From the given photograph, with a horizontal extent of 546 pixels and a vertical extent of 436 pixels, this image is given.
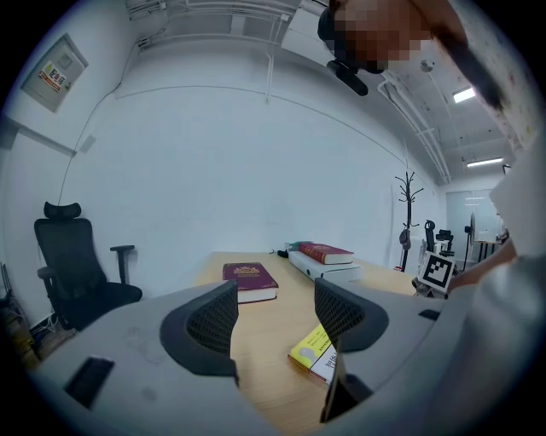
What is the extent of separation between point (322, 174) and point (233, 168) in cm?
72.9

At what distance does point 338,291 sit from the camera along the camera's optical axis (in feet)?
0.215

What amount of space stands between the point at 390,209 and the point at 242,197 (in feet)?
6.025

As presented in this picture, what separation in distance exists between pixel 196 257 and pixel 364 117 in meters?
2.461

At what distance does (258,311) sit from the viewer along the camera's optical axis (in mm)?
290

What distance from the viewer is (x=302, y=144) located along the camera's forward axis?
38.72 inches

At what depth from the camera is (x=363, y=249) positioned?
121.7 cm

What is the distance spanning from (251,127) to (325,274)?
3.479ft

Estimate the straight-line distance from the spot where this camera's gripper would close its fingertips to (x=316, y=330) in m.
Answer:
0.220

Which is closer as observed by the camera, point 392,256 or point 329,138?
point 329,138

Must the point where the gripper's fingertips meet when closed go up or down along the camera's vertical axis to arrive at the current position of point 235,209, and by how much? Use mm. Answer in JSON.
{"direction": "up", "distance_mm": 107}

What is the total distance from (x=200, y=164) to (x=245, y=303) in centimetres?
85.5

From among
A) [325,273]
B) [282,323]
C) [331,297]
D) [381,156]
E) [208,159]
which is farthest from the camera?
[381,156]

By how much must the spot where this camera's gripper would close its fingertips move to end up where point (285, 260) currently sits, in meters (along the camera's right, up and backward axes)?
(0.053, -0.205, -0.653)

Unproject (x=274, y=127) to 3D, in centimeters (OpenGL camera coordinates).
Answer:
(-0.9, 72.9, -91.0)

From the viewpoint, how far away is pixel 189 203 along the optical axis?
748 mm

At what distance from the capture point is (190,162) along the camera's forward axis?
74.0 centimetres

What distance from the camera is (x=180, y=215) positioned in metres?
0.730

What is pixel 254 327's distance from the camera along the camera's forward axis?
23.1 centimetres

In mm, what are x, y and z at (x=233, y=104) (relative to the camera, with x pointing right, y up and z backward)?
(-336, 914, -807)

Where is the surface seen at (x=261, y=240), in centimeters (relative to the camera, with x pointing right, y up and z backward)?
(-9.7, -16.0, -89.4)

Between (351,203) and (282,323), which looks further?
(351,203)

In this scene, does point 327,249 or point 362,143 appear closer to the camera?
point 327,249

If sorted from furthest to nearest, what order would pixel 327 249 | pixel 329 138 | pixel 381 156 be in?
pixel 381 156 > pixel 329 138 > pixel 327 249

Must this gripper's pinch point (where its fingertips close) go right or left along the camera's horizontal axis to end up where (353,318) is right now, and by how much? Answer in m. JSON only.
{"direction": "right", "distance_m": 0.031}

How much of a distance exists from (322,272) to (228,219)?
2.144ft

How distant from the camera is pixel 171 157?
0.695m
